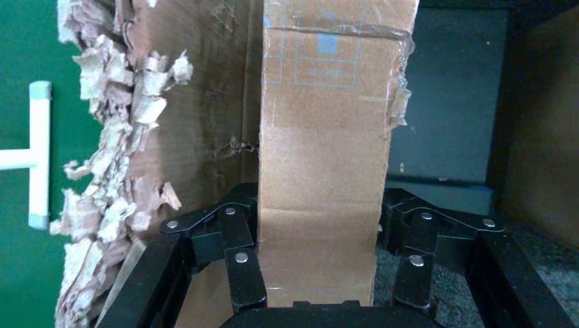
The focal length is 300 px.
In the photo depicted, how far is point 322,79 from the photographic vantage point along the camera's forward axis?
0.115m

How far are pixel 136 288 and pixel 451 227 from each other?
0.372ft

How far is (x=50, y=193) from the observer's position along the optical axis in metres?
0.347

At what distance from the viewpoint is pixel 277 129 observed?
0.119 m

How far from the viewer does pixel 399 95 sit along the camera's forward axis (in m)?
0.115

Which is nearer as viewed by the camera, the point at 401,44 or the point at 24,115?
the point at 401,44

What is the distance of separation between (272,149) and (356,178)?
3.7 cm

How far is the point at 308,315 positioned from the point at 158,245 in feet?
0.197

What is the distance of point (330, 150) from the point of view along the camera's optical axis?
0.395 feet

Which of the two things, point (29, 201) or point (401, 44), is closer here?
point (401, 44)

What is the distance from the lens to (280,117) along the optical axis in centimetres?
11.8

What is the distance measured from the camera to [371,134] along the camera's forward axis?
11.9 cm

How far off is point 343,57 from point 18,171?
1.357 feet

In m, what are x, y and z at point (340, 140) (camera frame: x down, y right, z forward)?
(-0.011, 0.020, 0.119)

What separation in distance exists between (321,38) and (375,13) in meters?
0.022

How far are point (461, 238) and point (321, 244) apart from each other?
0.054 meters

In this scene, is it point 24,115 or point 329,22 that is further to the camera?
point 24,115

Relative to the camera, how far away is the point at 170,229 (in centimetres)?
11.2

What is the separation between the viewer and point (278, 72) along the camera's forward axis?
114mm

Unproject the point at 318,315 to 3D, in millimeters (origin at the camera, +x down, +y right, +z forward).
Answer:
(37, 7, 73)

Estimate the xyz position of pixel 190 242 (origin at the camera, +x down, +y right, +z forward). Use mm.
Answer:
(28, -38, 113)
